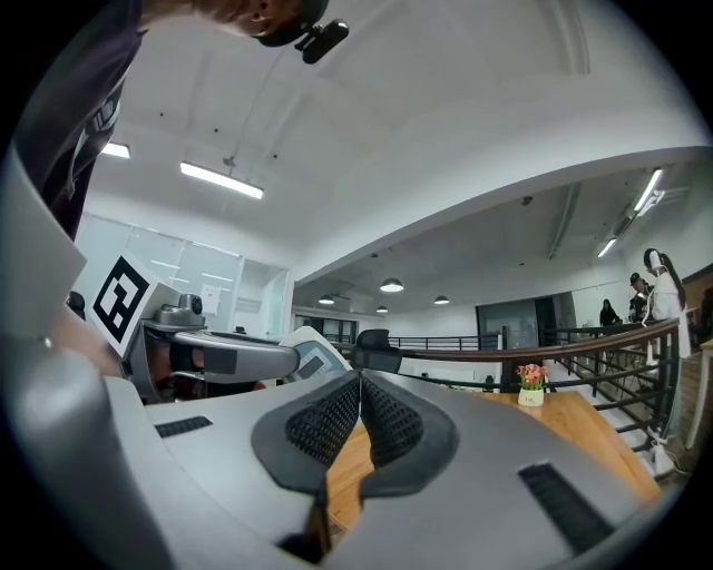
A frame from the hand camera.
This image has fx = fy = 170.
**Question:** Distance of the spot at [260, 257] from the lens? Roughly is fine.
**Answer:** 3.2 m

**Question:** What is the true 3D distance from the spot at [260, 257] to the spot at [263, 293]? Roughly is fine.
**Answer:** 1.0 m

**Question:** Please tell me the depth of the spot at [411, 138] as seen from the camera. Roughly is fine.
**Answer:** 1.9 m

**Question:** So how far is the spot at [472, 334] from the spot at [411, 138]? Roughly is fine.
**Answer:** 6.5 m

